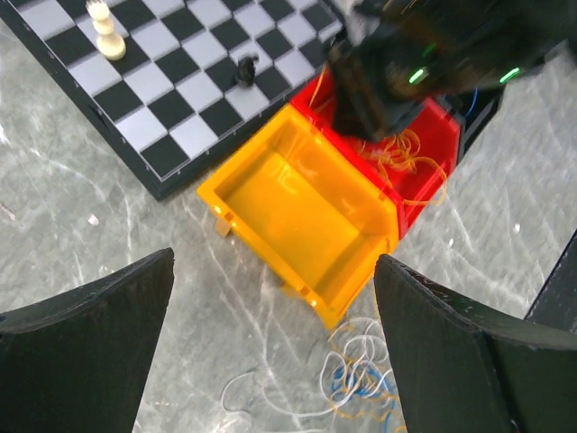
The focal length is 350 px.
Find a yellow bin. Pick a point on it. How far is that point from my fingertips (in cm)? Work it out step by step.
Where the fingertips would meet: at (273, 260), depth ≈ 14.9 cm
Yellow bin: at (287, 193), depth ≈ 38.8 cm
Forward = object depth - fingertip depth = 38.8 - 14.9 = 23.9 cm
Right of the fingertips ≈ 0.6 cm
Down from the fingertips ≈ -4.5 cm
Straight-line distance = √(forward² + right² + down²) = √(23.9² + 0.6² + (-4.5)²) = 24.3 cm
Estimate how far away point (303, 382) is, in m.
0.35
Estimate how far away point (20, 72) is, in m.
0.35
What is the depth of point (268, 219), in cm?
37.7
